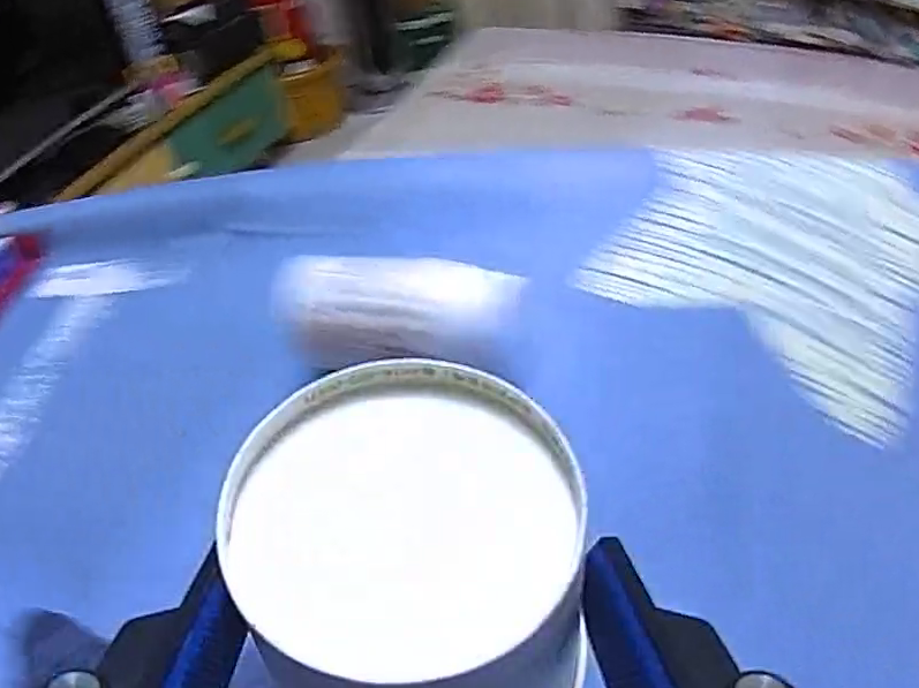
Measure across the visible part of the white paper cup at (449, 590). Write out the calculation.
Real size ≈ 4.9 cm
Edges: (228, 590), (581, 590)
Size in the image = 581 − 228 = 353 px
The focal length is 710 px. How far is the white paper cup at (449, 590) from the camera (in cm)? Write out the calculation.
Depth = focal length × real size ÷ size in the image = 710 × 4.9 ÷ 353 = 9.9 cm
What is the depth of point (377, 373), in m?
0.117
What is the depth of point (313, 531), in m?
0.099
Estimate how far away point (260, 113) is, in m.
2.039
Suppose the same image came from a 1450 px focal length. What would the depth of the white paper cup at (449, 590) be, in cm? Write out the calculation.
Depth = focal length × real size ÷ size in the image = 1450 × 4.9 ÷ 353 = 20.1 cm
